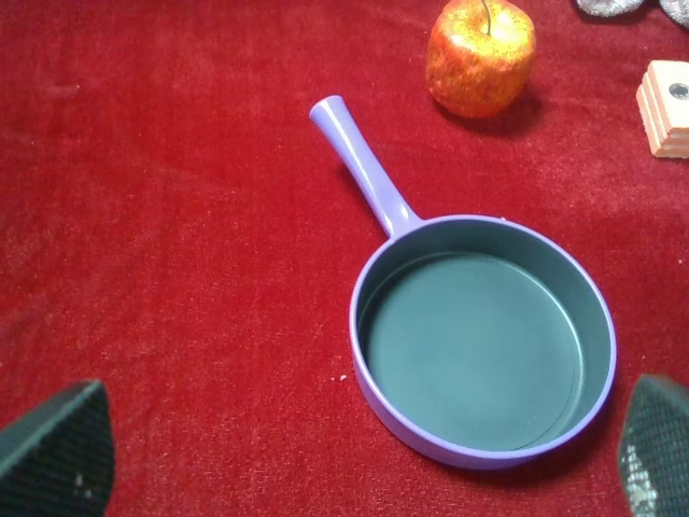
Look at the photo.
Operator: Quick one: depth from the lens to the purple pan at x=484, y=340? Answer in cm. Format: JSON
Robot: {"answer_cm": 39.3}
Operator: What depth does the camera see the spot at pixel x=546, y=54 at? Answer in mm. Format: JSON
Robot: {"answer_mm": 529}
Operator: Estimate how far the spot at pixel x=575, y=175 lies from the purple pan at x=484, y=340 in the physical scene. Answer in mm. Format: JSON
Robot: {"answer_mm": 152}
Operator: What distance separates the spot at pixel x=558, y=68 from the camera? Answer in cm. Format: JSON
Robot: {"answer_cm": 52.2}
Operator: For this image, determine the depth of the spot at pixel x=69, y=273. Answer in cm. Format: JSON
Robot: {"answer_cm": 40.7}
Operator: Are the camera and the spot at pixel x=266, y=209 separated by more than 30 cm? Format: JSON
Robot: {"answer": true}
